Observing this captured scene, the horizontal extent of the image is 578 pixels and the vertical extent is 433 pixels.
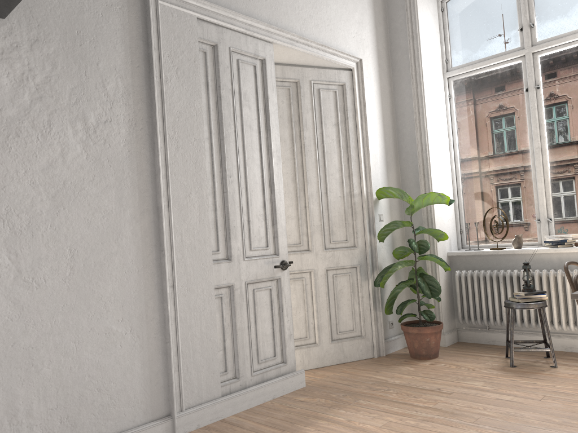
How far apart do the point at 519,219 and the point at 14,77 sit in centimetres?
452

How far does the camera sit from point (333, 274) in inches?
186

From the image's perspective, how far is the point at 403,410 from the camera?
10.9 ft

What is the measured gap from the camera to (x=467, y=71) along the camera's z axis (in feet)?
17.5

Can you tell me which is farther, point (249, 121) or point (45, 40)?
point (249, 121)

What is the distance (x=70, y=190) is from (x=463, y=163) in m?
4.09

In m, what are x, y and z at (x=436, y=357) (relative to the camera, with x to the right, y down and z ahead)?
(1.36, 1.27, 4.63)

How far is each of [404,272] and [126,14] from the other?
362 cm

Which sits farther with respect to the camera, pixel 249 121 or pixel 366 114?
pixel 366 114

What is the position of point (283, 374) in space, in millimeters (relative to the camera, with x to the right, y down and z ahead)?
(-42, 1204, 3928)

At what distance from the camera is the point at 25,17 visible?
2710mm

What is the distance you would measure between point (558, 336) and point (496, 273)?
761 millimetres

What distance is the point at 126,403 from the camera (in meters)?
2.95

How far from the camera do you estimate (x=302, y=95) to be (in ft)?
15.4

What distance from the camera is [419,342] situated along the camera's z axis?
4581 mm

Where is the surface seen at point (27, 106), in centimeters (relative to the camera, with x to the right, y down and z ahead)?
(-140, -61, 268)

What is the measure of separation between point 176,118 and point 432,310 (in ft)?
10.7

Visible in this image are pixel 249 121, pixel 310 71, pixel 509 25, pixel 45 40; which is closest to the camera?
pixel 45 40

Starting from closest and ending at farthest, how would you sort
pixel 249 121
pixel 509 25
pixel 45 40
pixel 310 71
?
pixel 45 40, pixel 249 121, pixel 310 71, pixel 509 25

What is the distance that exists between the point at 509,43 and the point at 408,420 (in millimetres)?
3903

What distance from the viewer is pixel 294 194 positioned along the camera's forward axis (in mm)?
4607

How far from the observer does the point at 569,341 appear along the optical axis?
4.52 metres

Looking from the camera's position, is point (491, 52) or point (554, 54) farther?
point (491, 52)
